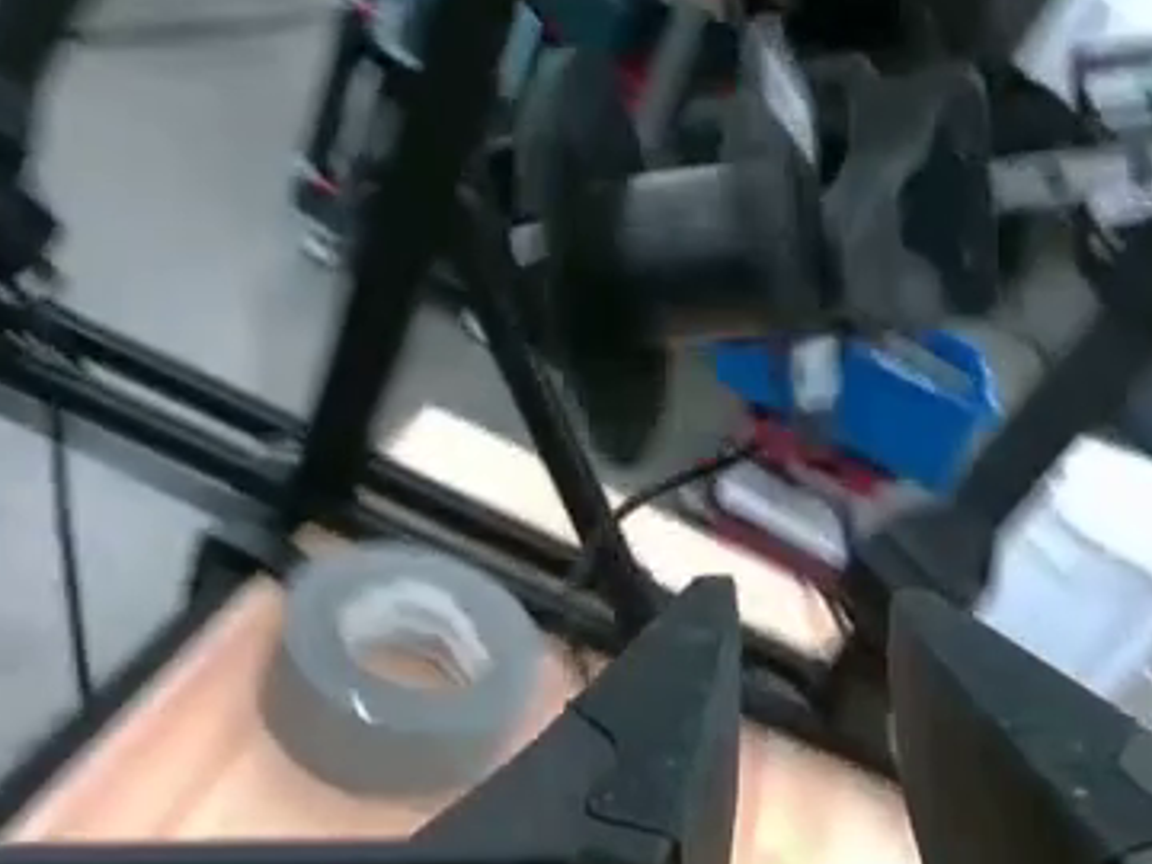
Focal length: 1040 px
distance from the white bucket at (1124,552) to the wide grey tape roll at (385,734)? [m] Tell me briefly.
About 1.492 m.

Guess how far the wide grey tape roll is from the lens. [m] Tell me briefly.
About 0.480 m from the camera.

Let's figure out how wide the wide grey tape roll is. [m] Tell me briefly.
0.122 m

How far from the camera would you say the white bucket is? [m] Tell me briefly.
I'd say 1.720 m.

